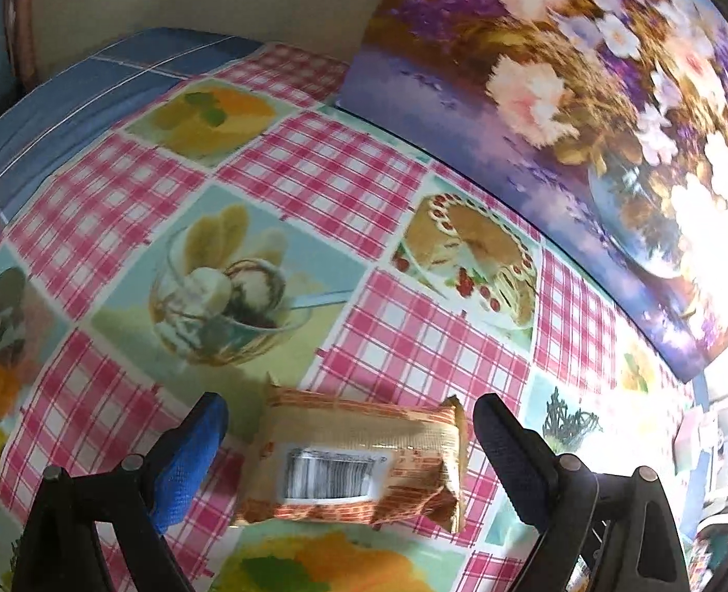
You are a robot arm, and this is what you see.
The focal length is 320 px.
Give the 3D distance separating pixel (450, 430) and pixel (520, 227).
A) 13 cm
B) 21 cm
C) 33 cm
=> B)
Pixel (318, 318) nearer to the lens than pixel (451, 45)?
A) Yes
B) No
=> A)
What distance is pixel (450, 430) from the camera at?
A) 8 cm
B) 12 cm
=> B)
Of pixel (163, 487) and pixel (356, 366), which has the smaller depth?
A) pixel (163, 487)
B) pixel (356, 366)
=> A)
